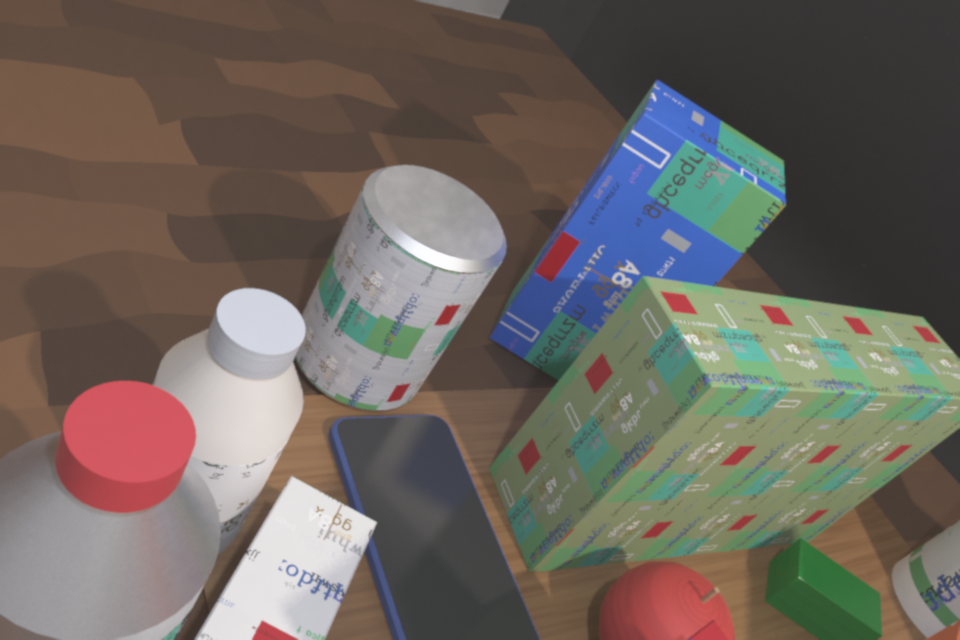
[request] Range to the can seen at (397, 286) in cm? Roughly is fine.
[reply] 37 centimeters
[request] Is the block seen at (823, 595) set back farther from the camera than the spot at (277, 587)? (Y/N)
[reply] Y
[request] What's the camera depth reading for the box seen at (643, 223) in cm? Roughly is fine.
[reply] 45 centimeters
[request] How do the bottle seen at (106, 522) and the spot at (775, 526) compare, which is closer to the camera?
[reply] the bottle seen at (106, 522)
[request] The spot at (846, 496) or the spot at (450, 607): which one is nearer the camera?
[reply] the spot at (450, 607)
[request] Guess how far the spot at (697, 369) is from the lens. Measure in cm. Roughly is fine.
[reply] 33 centimeters
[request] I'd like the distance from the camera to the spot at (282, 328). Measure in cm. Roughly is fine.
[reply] 28 centimeters
